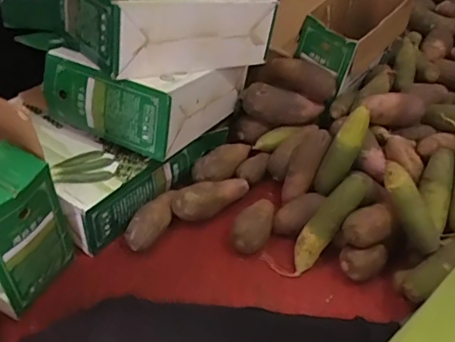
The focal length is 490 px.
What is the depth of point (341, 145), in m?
0.951
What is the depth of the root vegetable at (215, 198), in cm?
100.3
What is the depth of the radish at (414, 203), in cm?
90.2
